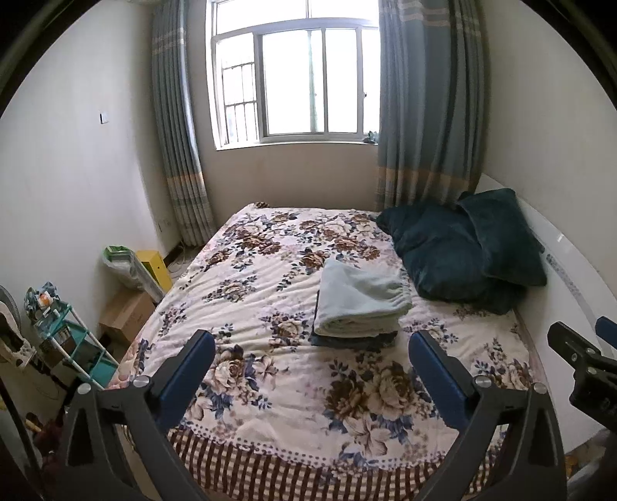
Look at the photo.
Please tell me the depth of the spot at (156,311) as seen from the camera. Use metres. Leave out the unit. 1.15
Let me know the depth of the bed at (270,455). Use metres. Leave out the unit. 0.57
Roughly how far is the bed at (270,455) from the spot at (385,150) in the actual scene in metres? Leave out the unit. 2.13
Which one is closer up, the spot at (187,214) or the spot at (385,150)? spot at (385,150)
How far off is the spot at (187,214) from the spot at (394,74) in metres? Leave out the unit. 2.55
Of the spot at (115,181) and the spot at (482,286), which one is farther from the camera? spot at (115,181)
What's the range from the camera to the spot at (419,84) in metres? Leave out the unit. 1.37
What's the spatial distance between the spot at (419,84) and the spot at (156,311) in metres? Leave out the unit. 2.53
